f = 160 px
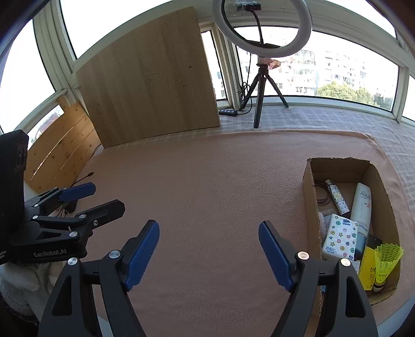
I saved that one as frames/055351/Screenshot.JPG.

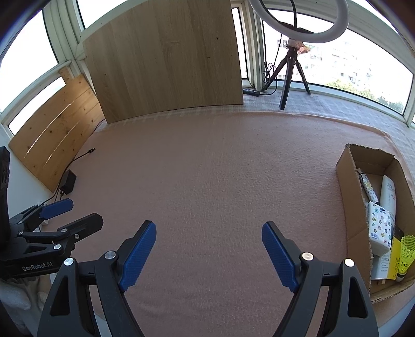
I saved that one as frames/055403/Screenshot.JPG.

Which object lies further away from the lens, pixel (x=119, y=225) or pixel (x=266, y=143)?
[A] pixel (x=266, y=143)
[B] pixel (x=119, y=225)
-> A
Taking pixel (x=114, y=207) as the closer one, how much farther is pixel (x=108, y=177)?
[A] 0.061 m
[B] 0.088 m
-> A
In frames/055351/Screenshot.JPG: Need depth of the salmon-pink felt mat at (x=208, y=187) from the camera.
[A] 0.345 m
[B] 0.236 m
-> A
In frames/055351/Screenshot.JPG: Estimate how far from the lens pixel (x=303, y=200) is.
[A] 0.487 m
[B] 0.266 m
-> B
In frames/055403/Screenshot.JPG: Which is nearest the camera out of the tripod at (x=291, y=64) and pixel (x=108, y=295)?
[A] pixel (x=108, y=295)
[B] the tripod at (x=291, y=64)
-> A
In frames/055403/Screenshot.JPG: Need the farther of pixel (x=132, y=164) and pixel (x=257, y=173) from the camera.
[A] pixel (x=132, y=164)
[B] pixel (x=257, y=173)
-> A
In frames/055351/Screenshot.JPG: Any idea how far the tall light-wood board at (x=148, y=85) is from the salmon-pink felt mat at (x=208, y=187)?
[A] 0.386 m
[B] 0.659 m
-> A
